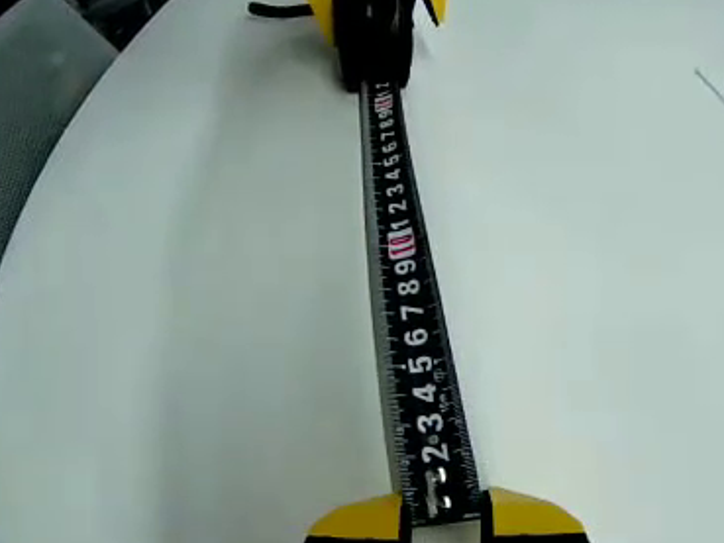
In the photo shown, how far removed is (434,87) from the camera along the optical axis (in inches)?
9.39

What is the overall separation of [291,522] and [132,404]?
3.44 inches

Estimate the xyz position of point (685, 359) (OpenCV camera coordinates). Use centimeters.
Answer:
(13.0, 3.5, 12.9)

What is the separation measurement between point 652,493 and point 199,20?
0.55m

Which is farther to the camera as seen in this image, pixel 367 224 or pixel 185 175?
pixel 185 175

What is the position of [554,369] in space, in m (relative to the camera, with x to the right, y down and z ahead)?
(0.070, 0.036, 0.138)

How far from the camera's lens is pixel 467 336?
0.495 ft

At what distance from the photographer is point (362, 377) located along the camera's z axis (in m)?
0.15

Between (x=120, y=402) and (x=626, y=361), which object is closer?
(x=626, y=361)

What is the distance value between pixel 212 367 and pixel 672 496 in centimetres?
18.6

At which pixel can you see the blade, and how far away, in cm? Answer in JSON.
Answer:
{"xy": [409, 306], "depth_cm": 14.5}

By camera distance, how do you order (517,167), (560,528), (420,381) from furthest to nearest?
1. (517,167)
2. (420,381)
3. (560,528)

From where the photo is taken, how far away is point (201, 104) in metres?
0.27

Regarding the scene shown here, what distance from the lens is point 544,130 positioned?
0.21m

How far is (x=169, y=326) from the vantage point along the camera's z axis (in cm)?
17.4

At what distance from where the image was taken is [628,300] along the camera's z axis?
147mm

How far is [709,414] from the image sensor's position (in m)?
0.12

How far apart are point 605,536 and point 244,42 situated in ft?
1.35
